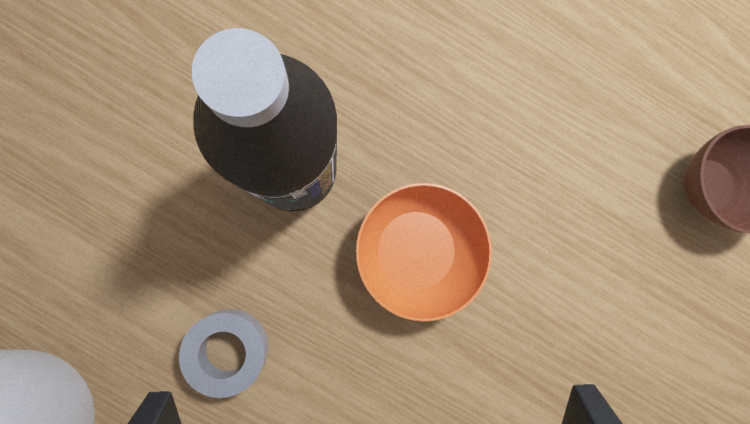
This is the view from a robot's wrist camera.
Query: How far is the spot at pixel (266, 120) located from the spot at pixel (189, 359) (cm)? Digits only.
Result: 21.3
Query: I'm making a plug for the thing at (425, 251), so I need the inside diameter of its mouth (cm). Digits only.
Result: 9.1
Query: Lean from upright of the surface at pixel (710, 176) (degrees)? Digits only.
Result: 90
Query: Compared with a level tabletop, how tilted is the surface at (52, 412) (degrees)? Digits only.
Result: 79
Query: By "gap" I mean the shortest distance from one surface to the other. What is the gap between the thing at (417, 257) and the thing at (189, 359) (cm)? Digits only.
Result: 8.1
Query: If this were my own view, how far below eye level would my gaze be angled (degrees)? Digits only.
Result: 83
